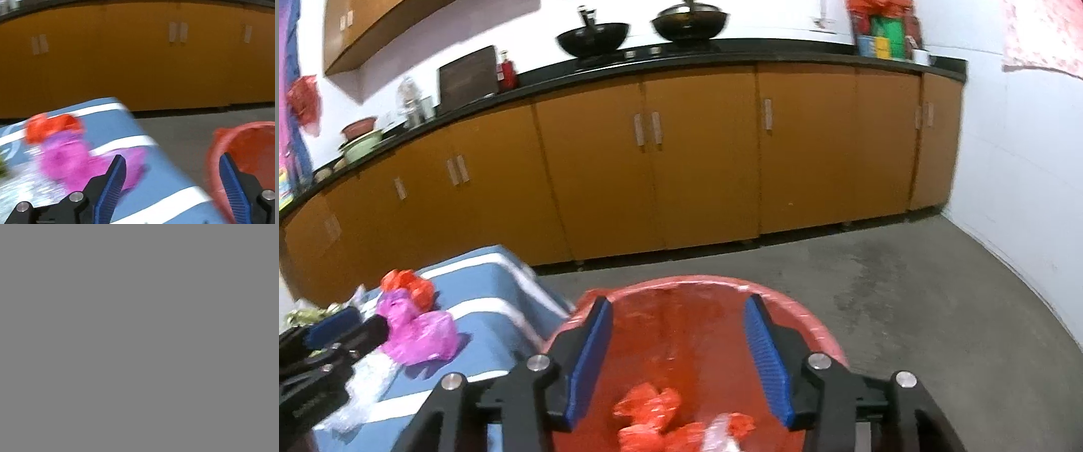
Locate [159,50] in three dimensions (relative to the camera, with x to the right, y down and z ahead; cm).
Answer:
(10.8, -32.3, 99.2)

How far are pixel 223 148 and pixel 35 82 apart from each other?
1.130 meters

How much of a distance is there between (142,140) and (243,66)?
3.249 feet

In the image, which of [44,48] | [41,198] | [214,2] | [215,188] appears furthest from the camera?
[44,48]

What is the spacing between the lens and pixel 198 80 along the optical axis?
1.085 metres

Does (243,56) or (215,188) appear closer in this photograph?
(215,188)

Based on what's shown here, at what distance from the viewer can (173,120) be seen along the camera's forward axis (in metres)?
1.202

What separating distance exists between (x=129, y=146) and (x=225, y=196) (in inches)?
6.52

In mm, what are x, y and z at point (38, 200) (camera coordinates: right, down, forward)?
(-129, 108, 206)

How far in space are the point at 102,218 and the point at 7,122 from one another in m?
1.581

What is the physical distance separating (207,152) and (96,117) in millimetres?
746

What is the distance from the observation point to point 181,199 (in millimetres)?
225

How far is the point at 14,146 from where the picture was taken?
33.4 cm

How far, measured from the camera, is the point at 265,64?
3.316ft

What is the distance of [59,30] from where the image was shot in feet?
3.030

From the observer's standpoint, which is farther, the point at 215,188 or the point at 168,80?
the point at 168,80

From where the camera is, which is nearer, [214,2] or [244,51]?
[214,2]

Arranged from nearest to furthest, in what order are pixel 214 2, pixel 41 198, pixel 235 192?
1. pixel 235 192
2. pixel 41 198
3. pixel 214 2

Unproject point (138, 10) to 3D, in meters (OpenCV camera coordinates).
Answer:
(-0.013, -0.499, 0.881)

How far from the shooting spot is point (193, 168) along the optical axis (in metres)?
0.886

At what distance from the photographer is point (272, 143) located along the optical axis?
1.126 feet

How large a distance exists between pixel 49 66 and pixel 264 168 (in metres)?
1.112

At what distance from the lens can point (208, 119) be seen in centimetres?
118.3
